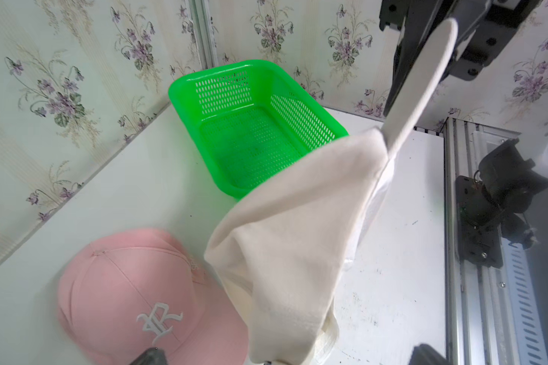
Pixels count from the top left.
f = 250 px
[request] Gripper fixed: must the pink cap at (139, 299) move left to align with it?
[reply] nope
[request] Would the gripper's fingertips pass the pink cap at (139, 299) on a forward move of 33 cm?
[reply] yep
